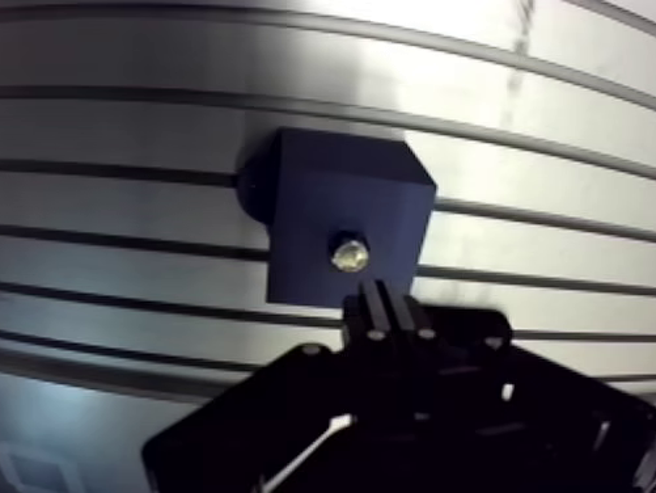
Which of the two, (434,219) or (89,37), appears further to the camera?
(434,219)

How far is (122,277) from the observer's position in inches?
12.83

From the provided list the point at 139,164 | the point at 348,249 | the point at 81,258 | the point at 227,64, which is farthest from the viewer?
the point at 81,258

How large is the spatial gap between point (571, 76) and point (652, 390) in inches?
13.88

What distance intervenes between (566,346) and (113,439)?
0.40 m

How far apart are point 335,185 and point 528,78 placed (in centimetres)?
14.9

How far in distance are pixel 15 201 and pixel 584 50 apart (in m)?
0.39

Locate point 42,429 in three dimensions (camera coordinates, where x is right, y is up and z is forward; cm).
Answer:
(-25.8, -16.8, 38.3)

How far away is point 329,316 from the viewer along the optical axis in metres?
0.36

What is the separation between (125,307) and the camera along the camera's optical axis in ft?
1.11

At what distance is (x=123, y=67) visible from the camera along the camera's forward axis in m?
0.26

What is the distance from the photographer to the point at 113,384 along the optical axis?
1.195 feet

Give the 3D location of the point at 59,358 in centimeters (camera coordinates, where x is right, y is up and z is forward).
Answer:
(-21.7, -9.2, 36.0)

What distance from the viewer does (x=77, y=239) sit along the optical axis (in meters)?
0.31

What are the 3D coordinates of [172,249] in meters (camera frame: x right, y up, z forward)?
(-0.102, -0.002, 0.320)

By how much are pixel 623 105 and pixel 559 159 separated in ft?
0.20

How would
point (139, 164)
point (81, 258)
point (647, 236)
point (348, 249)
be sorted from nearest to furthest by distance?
point (348, 249) → point (139, 164) → point (81, 258) → point (647, 236)

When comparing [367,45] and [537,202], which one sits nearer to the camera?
[367,45]

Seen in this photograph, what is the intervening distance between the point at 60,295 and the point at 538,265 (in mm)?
352

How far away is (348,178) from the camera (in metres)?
0.23

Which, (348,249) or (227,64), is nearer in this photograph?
(348,249)

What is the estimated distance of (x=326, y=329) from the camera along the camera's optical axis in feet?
1.18

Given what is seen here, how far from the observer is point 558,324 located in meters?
0.37
